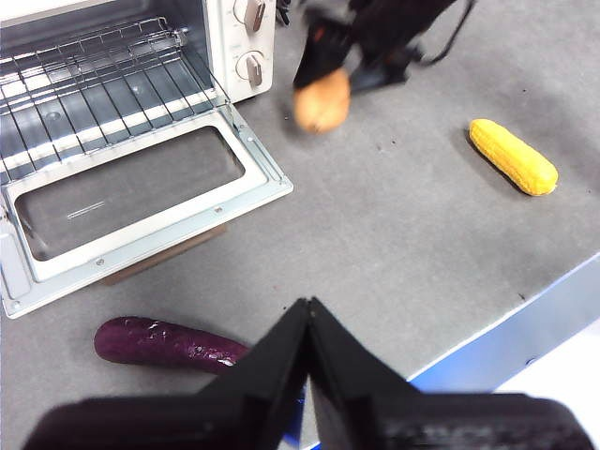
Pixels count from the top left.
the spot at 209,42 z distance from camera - 0.457 m
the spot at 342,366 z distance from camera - 0.088 m
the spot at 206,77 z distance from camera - 0.518 m
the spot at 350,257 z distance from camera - 0.489 m
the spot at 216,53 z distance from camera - 0.471 m
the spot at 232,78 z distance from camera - 0.511 m
